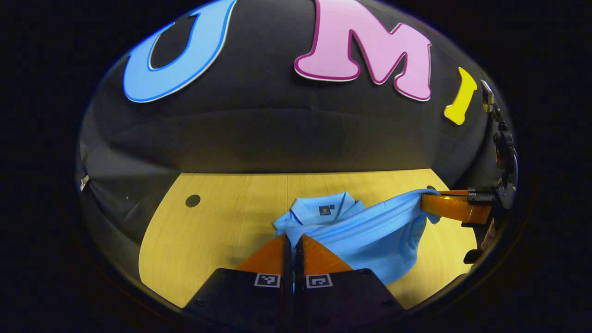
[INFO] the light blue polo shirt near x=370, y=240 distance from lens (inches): 6
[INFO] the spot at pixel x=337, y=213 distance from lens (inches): 14
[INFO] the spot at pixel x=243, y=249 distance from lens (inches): 10
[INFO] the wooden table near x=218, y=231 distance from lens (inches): 11
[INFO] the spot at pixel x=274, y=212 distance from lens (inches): 14
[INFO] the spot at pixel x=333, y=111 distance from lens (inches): 10
